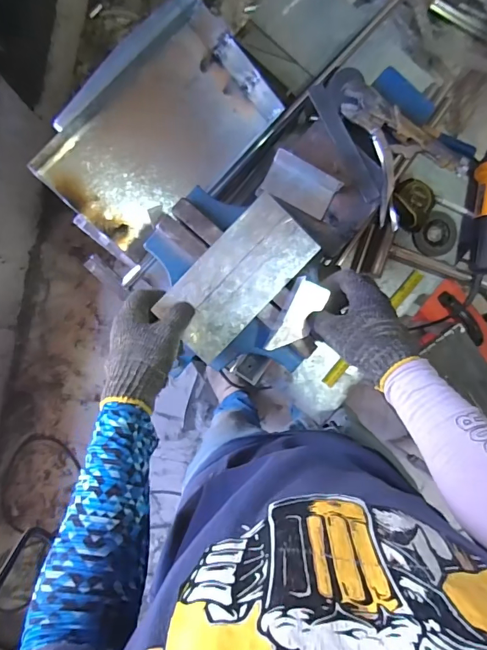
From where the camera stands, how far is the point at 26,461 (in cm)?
123.2

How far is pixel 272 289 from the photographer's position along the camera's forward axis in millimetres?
522

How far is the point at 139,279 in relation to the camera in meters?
0.745

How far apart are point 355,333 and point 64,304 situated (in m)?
1.017

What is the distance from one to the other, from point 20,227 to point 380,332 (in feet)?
3.407

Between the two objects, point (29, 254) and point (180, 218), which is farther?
point (29, 254)

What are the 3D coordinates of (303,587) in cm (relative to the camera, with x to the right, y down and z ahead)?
(3.8, 16.7, 26.1)

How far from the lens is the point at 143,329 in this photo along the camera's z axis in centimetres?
45.0

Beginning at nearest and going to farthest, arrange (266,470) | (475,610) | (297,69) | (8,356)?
1. (475,610)
2. (266,470)
3. (297,69)
4. (8,356)

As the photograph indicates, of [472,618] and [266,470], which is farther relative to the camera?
[266,470]

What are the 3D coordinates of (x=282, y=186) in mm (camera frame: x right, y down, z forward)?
(57, -199, 593)

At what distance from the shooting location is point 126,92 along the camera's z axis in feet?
2.205

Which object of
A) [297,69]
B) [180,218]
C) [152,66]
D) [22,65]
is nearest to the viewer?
[180,218]

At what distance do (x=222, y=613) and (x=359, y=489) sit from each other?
0.176 meters

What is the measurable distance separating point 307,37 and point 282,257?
1.234 m

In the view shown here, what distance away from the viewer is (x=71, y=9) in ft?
3.633

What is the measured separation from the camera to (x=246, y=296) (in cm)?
52.1

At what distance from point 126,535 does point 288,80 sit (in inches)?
30.54

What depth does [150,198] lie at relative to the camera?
707mm

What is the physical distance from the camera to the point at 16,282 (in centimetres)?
115.9

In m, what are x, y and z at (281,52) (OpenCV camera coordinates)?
(0.072, -0.512, 0.772)

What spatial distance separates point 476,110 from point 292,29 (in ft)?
2.149

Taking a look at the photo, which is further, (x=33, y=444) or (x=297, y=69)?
(x=33, y=444)
